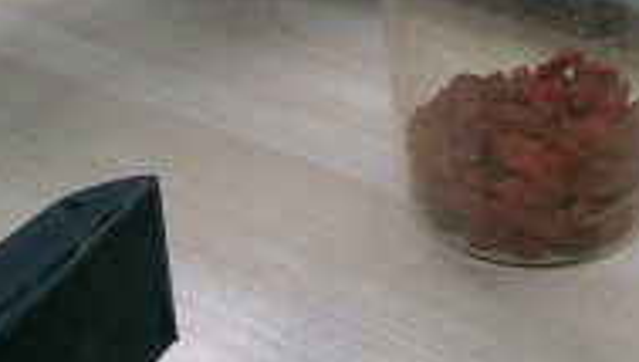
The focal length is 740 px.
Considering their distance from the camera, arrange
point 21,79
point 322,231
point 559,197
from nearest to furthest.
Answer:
point 559,197, point 322,231, point 21,79

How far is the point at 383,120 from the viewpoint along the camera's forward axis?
0.690 ft

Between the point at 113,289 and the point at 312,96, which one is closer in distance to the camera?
the point at 113,289

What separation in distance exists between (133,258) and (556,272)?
102 millimetres

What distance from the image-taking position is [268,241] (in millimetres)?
181

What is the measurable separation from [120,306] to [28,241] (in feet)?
0.040

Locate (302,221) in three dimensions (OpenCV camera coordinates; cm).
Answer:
(-0.3, 1.0, 18.4)

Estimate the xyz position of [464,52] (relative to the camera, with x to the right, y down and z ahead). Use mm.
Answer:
(27, -24, 133)

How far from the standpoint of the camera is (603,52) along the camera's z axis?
12.8 centimetres

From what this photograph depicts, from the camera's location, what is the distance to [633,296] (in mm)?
150

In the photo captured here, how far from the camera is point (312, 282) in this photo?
16.9cm

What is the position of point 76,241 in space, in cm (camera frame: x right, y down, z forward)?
(-2.4, 0.6, 7.8)

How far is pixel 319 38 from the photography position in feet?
0.821

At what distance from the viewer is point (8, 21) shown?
29.1 cm

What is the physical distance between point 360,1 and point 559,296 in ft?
0.486

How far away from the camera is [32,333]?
0.070 metres

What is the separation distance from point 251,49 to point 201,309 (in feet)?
0.360

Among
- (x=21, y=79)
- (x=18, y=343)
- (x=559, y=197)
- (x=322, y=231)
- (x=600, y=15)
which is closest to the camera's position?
(x=18, y=343)

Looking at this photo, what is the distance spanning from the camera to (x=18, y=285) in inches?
2.79

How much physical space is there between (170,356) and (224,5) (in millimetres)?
156

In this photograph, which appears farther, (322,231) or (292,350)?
(322,231)

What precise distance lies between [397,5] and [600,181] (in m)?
0.055

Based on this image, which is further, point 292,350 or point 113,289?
point 292,350
